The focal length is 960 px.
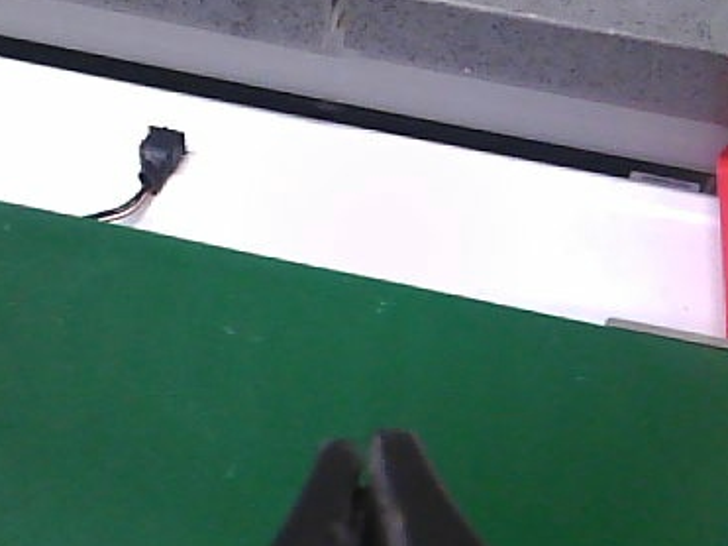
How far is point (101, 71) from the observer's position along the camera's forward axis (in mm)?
575

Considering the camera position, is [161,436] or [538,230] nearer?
[161,436]

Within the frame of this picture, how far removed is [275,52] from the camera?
1.766ft

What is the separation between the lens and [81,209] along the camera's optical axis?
0.499 metres

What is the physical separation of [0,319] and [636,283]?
303mm

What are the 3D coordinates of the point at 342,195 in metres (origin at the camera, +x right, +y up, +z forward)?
(-0.012, 0.042, 0.519)

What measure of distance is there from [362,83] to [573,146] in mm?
125

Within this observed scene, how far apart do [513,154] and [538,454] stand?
9.96 inches

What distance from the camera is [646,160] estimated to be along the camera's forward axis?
541mm

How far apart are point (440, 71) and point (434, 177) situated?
58 mm

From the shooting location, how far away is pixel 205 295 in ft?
1.222

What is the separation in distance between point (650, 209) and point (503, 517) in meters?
0.262

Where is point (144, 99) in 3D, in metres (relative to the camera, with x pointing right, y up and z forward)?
(-0.128, 0.101, 0.562)

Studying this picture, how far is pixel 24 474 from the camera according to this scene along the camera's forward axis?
1.041 ft

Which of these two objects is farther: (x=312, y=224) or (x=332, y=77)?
(x=332, y=77)

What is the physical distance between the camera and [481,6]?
0.479m

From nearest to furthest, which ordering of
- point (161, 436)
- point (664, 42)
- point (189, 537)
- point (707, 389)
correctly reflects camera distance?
point (189, 537) < point (161, 436) < point (707, 389) < point (664, 42)

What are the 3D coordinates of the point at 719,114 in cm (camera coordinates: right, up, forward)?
(18.0, 8.0, 49.1)

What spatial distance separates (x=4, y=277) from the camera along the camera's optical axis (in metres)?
0.371

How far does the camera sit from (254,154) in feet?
1.763

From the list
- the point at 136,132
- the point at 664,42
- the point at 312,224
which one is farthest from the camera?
the point at 136,132

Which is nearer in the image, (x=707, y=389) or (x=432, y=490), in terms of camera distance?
(x=432, y=490)

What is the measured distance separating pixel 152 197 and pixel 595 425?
0.269 meters
